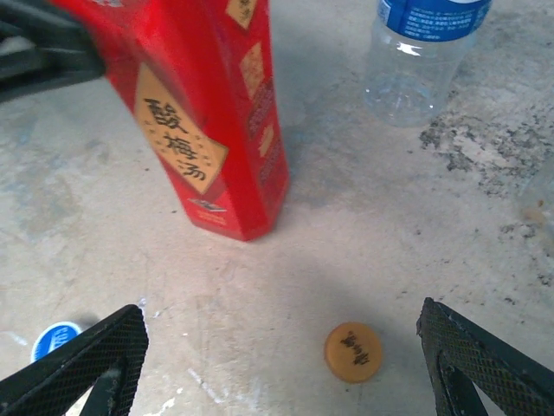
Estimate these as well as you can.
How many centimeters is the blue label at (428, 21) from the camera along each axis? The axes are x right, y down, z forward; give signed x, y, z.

8.4, -10.3, 18.8

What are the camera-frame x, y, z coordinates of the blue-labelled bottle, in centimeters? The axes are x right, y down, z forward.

8.5, -9.8, 19.7

